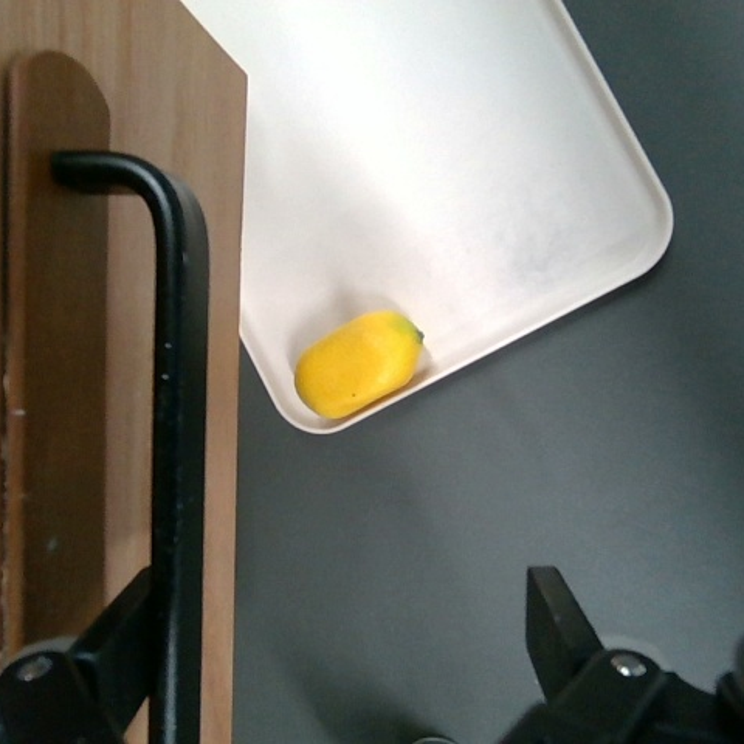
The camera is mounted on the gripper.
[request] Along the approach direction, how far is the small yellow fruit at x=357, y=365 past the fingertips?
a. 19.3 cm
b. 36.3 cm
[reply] a
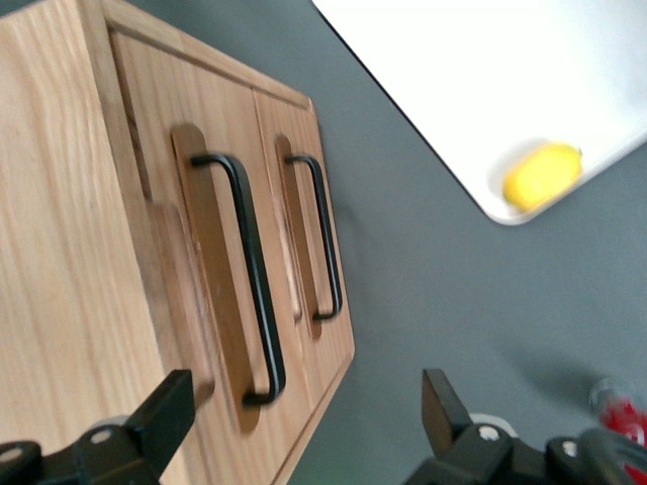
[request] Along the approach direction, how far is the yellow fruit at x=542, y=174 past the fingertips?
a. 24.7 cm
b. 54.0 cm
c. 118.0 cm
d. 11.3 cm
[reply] a
